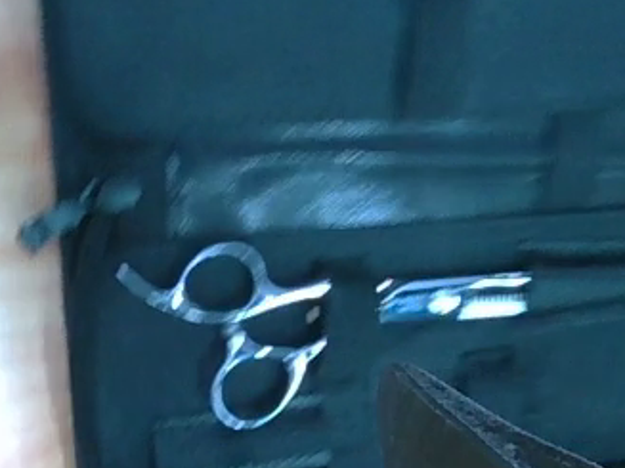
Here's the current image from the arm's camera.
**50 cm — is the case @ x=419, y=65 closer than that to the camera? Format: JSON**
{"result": true}

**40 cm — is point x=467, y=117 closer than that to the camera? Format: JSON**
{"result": true}

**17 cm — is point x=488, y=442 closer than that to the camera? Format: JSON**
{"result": true}

